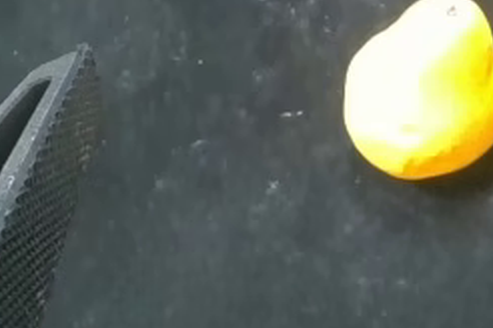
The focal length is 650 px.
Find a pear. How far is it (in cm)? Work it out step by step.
Position in the image: (427, 99)
Edges: (398, 18), (450, 173)
Size in the image = sqrt((450 - 398)^2 + (173 - 18)^2) = 163 px
Real size ≈ 7.1 cm
Depth = focal length * real size / size in the image = 650 * 7.1 / 163 = 28.3 cm
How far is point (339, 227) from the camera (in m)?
0.300
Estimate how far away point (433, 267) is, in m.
0.280
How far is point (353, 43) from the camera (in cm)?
35.3
